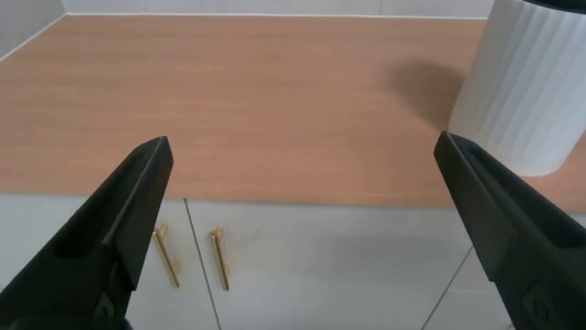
<question>Please give distance of the cabinet handles at [221, 259] from the spot at [460, 94].</question>
<answer>That's roughly 40.1 centimetres.</answer>
<question>What's the distance from my viewpoint to the cabinet handles at [221, 259]?</question>
<answer>51.7 centimetres, roughly.</answer>
<question>Which has the larger distance to the camera, the spot at [249, 8] or the spot at [460, 94]?</question>
<answer>Farther: the spot at [249, 8]</answer>
<question>What's the z-distance of the spot at [248, 38] from the camera?</question>
<answer>It's roughly 75.1 centimetres from the lens.</answer>
<question>The spot at [324, 55] closer than 40 centimetres to the lens? Yes or no?</question>
<answer>No.</answer>
<question>How much distance separates the camera from the spot at [145, 15]?</question>
<answer>Approximately 84.4 centimetres.</answer>
<question>Need depth of the spot at [153, 325] from the camera.</question>
<answer>Approximately 76.2 centimetres.</answer>
<question>Checking: how far is the spot at [113, 102] from my camera right now?</question>
<answer>About 56.0 centimetres.</answer>
